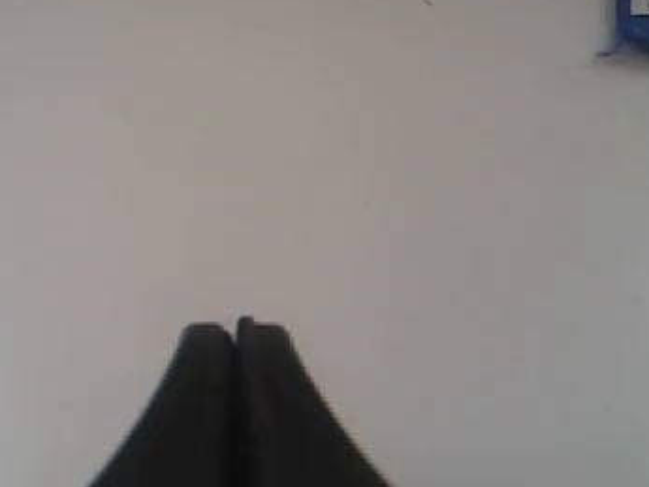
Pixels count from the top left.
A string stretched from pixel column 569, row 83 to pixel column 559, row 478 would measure 0.172 meters.
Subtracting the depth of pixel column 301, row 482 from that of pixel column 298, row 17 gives 0.317 meters.
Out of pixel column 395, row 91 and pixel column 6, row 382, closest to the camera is pixel column 6, row 382.
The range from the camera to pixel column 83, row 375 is 0.267 meters.
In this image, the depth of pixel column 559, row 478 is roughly 0.251 meters.
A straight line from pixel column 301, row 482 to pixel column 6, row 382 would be 0.203 meters long.
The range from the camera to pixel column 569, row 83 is 0.368 meters.
